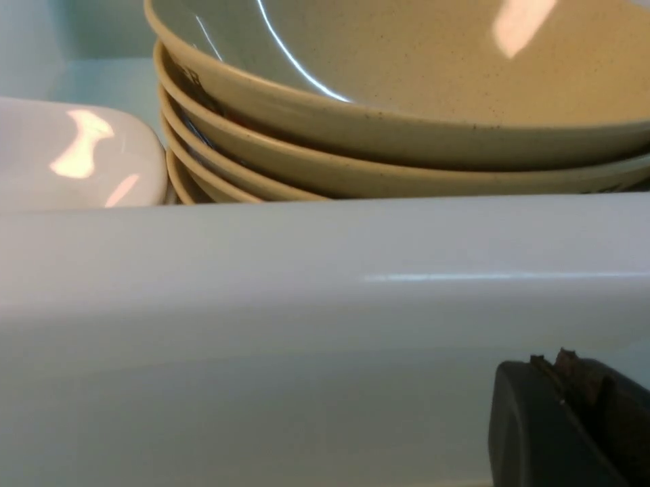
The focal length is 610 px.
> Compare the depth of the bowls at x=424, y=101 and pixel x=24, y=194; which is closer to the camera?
pixel x=24, y=194
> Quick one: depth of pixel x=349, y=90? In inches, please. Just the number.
13.8
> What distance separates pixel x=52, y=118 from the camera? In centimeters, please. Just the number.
28.2
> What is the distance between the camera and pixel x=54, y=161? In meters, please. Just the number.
0.279
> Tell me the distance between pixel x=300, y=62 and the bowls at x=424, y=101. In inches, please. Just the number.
2.9
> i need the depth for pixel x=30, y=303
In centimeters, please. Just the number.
12.0
